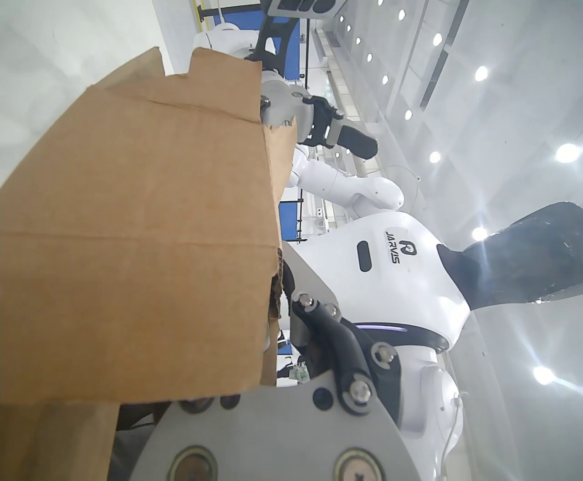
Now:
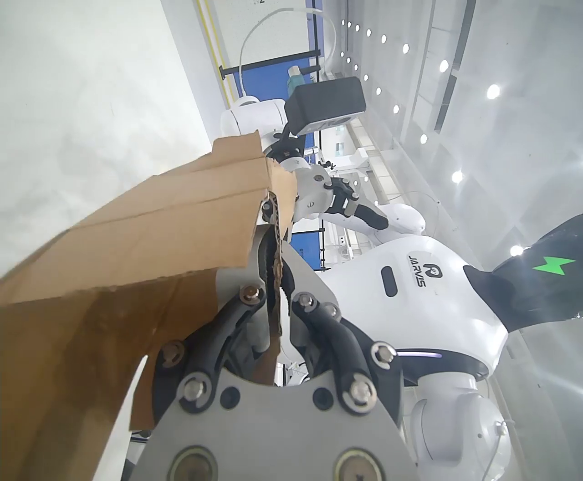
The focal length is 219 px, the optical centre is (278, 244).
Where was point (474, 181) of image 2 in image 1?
[450, 163]
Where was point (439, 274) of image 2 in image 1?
[413, 251]
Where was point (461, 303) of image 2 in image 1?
[431, 280]
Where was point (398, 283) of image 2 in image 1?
[373, 258]
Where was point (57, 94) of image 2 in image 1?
out of view
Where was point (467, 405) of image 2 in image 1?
[430, 378]
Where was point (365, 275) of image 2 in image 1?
[340, 249]
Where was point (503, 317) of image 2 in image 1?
[467, 295]
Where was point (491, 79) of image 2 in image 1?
[481, 59]
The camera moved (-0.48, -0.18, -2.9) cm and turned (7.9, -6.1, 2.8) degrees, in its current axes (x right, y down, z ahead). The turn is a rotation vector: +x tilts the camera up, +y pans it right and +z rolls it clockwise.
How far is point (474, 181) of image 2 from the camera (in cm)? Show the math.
Match in image 1: (450, 163)
Lens distortion: too large to triangulate
Depth by eye ≈ 381.2 cm
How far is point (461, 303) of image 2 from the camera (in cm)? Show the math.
Match in image 1: (431, 280)
Lens distortion: too large to triangulate
Depth by eye ≈ 36.8 cm
